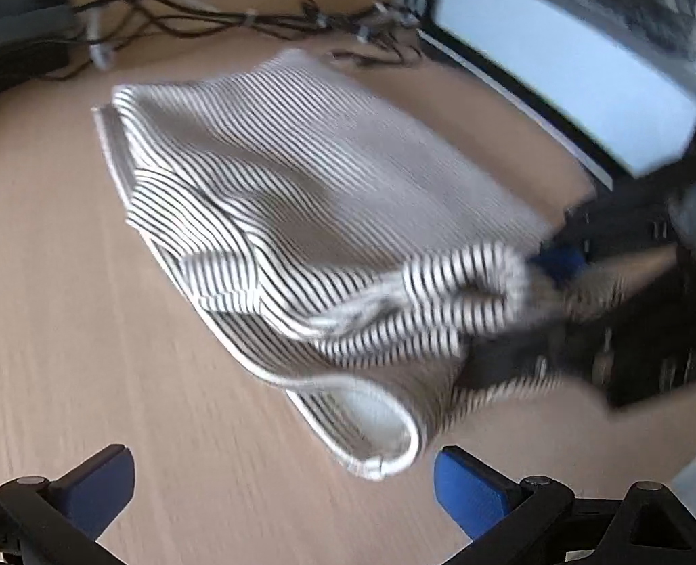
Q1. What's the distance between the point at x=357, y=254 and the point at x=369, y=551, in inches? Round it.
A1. 5 inches

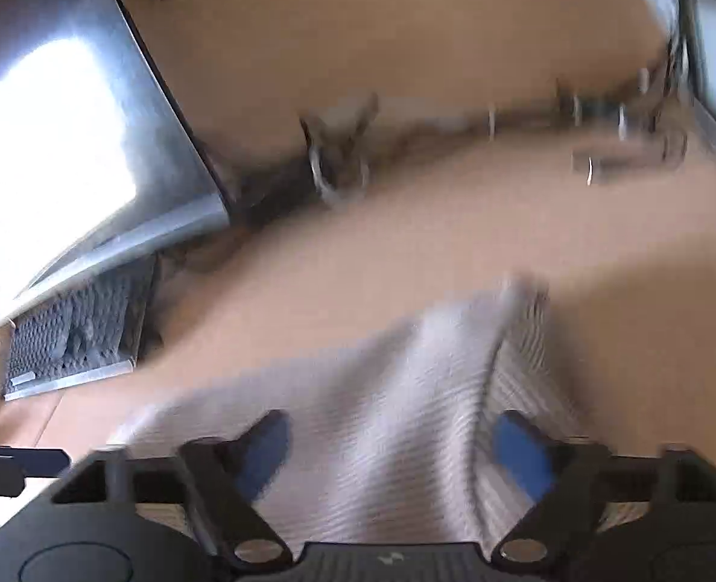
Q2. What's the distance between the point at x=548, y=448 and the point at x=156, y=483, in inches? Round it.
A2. 3 inches

